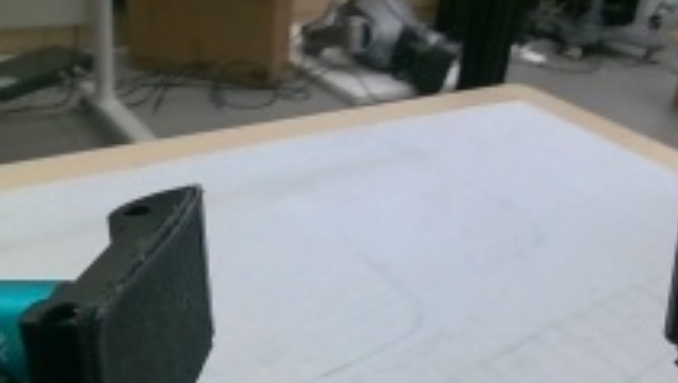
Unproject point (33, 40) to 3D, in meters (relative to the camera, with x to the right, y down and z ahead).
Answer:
(-1.026, -0.510, 2.407)

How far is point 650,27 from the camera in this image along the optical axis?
12.783 ft

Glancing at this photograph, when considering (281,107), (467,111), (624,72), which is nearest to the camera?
(467,111)

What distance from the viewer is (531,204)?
0.497 m

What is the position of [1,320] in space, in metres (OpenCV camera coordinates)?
(-0.037, 0.014, 0.078)

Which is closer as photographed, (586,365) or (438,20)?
(586,365)

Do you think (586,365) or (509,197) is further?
(509,197)

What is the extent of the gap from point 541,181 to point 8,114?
1871mm

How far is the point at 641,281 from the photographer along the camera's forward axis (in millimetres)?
419

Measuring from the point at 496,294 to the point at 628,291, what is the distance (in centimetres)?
8.6

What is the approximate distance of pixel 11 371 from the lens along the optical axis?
0.076 meters

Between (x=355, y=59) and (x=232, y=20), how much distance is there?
0.523 meters

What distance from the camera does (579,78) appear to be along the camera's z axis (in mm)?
3081

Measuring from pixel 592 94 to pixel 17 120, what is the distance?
216.2cm

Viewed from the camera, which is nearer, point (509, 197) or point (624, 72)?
point (509, 197)

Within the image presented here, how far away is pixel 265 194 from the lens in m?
0.463

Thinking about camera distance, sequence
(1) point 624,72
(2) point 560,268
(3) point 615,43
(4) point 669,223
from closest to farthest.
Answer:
(2) point 560,268, (4) point 669,223, (1) point 624,72, (3) point 615,43

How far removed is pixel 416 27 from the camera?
264.3cm

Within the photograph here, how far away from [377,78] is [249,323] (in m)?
2.332

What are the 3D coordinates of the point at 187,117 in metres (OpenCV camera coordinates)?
(-0.459, -0.227, 2.172)

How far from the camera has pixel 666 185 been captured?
1.814 feet

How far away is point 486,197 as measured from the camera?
496 mm

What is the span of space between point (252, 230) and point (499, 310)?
153mm
